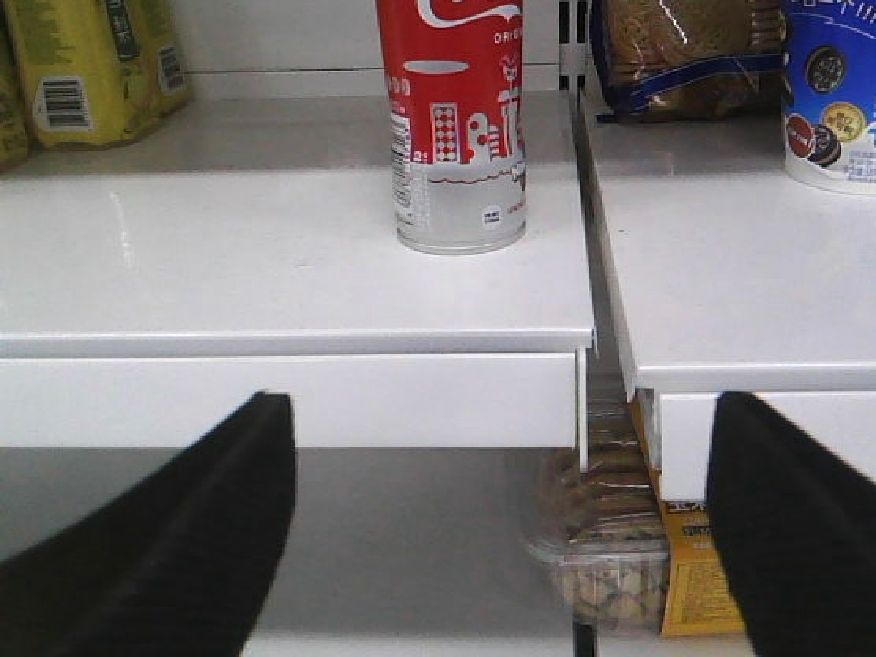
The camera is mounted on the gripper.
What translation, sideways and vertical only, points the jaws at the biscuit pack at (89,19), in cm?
left by 22.1 cm and up by 3.7 cm
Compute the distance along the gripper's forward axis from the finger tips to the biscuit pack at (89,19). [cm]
34.2 cm
